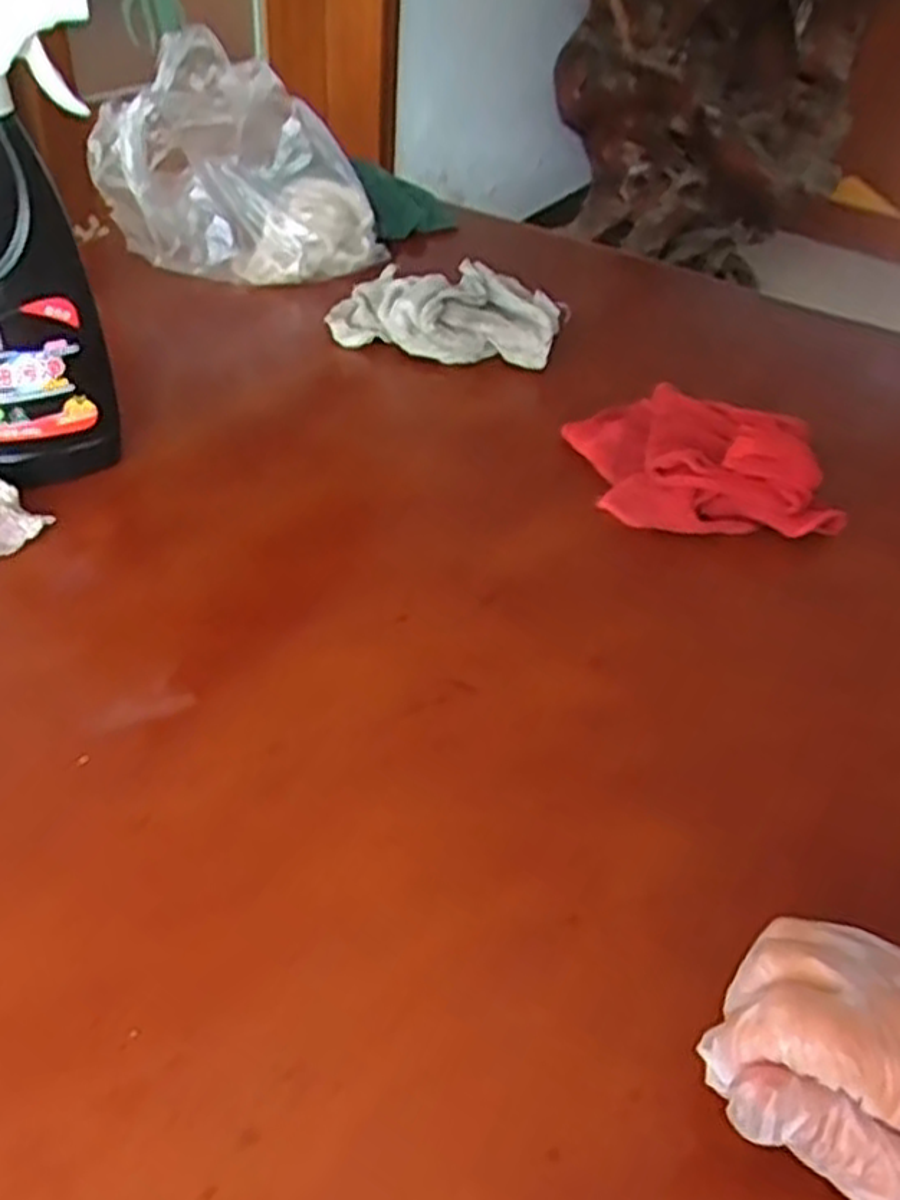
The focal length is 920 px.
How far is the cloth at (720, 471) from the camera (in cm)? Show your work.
Opposite edges: (564, 439), (812, 448)
Real span: about 16.2 cm
Apparent span = sqrt((812 - 564)^2 + (448 - 439)^2) = 248 px
Depth = focal length * real span / apparent span = 920 * 16.2 / 248 = 60.1 cm
